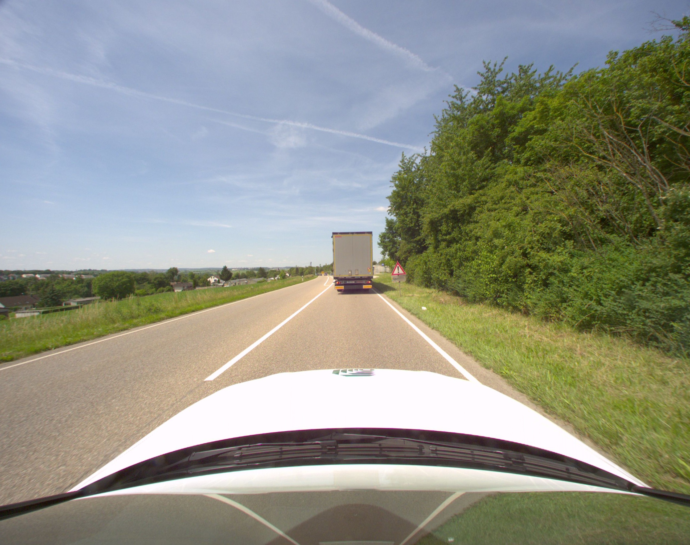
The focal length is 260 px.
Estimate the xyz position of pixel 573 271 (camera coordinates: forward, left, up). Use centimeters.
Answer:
(618, -534, -1)

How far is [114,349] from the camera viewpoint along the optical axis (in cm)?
565

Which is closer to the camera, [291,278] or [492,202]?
[492,202]

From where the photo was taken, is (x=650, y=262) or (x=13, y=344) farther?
(x=13, y=344)

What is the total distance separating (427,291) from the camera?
15.4m

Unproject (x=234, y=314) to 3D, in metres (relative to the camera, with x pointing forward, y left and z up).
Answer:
(9.92, 4.44, -1.65)

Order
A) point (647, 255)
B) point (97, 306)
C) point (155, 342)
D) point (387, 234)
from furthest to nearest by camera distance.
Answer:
point (387, 234), point (97, 306), point (155, 342), point (647, 255)

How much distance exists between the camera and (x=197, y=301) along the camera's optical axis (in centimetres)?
1579

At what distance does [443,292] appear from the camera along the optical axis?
1473cm

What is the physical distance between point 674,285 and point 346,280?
16.8 meters

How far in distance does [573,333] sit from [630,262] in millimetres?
1630

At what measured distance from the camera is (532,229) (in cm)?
740

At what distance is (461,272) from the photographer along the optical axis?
11.1 meters

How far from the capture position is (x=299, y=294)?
18.3m

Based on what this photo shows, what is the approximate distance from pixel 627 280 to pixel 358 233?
12432 mm

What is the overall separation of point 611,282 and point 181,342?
9312 millimetres

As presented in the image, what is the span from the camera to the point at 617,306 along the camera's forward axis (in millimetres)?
4784

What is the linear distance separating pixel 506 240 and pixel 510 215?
6.77ft

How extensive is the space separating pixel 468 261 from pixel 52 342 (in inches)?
546

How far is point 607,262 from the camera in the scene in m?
5.38

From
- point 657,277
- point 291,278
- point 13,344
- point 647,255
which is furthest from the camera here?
point 291,278

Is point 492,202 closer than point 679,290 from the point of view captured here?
No

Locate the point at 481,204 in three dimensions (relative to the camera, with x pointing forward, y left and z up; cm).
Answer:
(1079, -549, 275)
